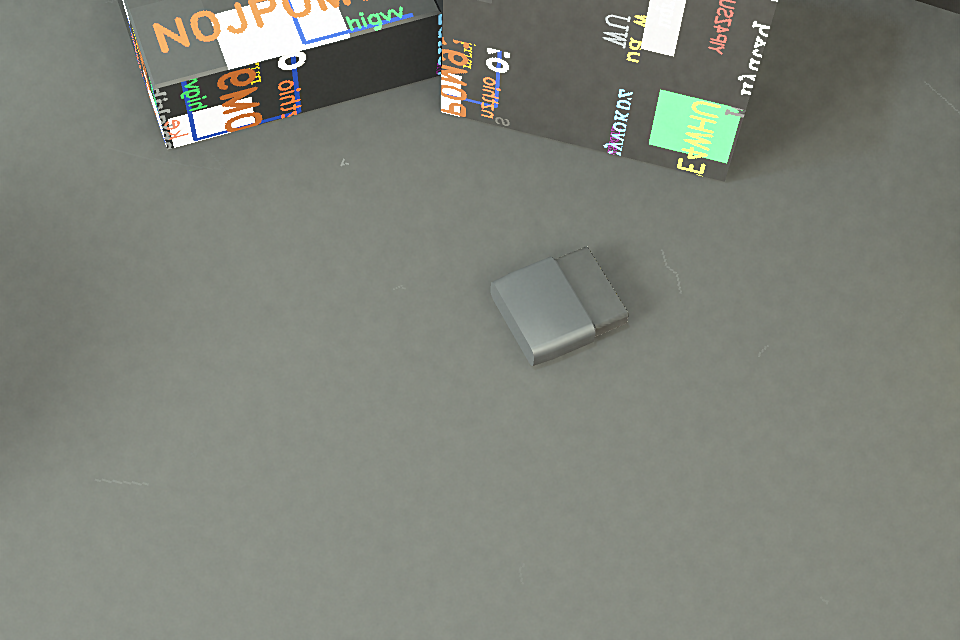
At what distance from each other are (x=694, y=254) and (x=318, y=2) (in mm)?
129

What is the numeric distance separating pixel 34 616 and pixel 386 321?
120 mm

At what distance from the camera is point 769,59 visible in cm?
49.4

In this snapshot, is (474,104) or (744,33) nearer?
(744,33)

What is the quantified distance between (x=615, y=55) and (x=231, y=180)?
0.383 ft

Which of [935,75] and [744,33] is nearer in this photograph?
[744,33]

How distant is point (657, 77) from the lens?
438mm

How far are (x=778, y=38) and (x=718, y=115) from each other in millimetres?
67

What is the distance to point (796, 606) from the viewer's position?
408 millimetres

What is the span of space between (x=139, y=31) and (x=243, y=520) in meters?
0.142

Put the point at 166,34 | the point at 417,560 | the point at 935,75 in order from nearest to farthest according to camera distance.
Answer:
the point at 417,560 < the point at 166,34 < the point at 935,75

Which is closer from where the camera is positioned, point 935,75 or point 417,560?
point 417,560

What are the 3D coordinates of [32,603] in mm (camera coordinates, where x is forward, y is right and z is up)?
(401, -111, -71)

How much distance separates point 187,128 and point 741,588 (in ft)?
0.663

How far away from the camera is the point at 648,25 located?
422mm

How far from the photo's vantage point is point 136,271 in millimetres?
449

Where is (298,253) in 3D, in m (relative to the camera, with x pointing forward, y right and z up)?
(0.454, -0.051, 0.019)

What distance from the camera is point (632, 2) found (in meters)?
0.416

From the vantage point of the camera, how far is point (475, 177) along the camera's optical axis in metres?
0.469

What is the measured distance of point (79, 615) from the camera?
400mm

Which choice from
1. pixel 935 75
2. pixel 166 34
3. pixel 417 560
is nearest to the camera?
pixel 417 560

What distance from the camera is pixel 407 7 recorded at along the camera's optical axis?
0.460 meters

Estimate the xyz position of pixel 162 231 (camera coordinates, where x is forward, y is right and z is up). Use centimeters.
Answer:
(45.6, -9.0, 2.5)
